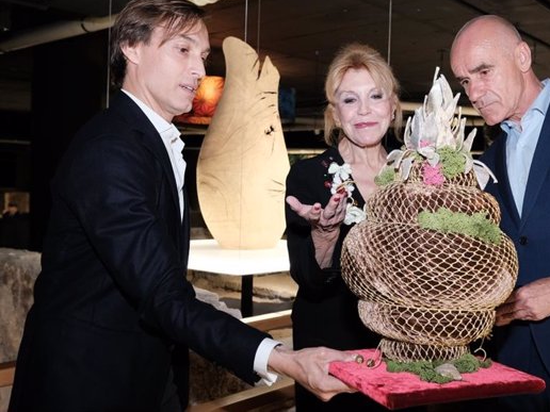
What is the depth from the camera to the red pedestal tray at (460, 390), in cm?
112.3
